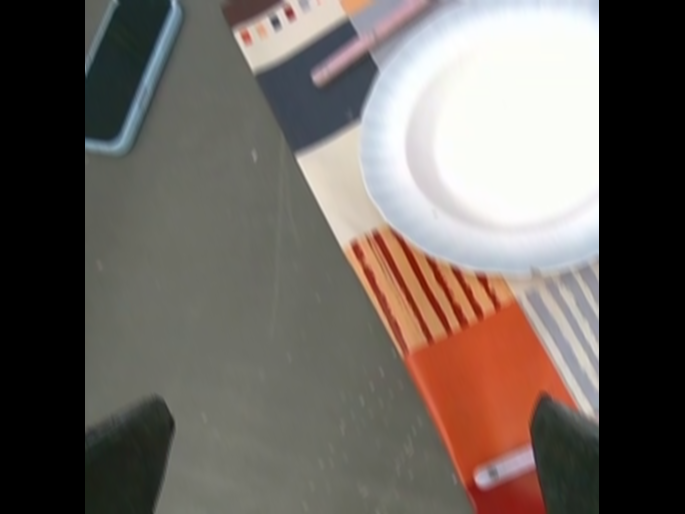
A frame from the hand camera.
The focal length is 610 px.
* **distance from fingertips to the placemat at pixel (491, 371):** 25.8 cm
